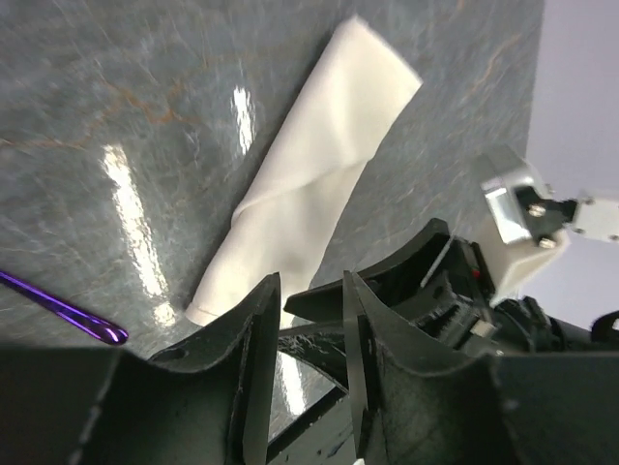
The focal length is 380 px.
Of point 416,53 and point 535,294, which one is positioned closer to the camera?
point 416,53

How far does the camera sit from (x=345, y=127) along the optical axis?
1.009 ft

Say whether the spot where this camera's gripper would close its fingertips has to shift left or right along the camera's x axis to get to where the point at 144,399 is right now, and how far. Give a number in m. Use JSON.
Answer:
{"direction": "left", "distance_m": 0.017}

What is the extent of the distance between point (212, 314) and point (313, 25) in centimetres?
22.2

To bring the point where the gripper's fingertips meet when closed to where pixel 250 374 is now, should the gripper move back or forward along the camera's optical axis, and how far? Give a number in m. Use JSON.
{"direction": "back", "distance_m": 0.064}

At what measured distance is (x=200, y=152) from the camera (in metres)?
0.242

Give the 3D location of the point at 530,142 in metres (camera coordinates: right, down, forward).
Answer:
(0.387, -0.164, 0.676)

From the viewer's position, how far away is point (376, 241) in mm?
400

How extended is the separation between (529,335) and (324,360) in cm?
11.8

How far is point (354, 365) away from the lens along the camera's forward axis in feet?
0.375

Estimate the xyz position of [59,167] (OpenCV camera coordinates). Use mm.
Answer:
(-130, -34, 190)

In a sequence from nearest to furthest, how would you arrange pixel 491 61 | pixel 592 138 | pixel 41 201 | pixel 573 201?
1. pixel 573 201
2. pixel 41 201
3. pixel 491 61
4. pixel 592 138

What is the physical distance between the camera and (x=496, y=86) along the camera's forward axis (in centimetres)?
51.8

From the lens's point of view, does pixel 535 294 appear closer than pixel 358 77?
No

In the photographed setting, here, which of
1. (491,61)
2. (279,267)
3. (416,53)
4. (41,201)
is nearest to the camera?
(41,201)

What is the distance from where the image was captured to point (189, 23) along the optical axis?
218 millimetres

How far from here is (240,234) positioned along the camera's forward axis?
0.873 feet

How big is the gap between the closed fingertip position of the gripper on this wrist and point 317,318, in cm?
12.5

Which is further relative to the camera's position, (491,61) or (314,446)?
(491,61)

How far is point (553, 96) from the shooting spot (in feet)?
2.054

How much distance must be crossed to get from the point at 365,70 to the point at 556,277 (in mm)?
661

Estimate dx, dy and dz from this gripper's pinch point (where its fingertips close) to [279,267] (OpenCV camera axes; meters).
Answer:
(-0.026, 0.007, 0.144)

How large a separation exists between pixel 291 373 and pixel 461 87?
0.377 metres

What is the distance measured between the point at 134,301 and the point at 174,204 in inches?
2.54

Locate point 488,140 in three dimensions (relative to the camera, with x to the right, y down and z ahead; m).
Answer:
(0.249, -0.133, 0.540)

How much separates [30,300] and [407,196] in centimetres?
34.8

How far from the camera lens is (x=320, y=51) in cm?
29.1
